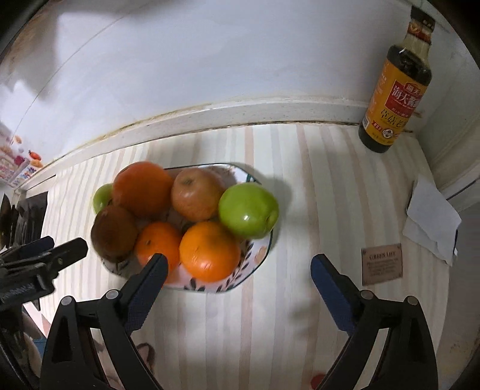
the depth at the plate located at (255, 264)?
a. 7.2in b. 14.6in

a

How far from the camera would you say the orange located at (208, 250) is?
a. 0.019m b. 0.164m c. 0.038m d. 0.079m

b

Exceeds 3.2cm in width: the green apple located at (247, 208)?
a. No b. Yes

b

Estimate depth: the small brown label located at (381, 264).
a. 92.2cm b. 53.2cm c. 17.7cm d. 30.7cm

c

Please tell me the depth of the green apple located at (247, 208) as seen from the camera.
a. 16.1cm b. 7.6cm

a

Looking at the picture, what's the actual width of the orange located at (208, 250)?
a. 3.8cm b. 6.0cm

b

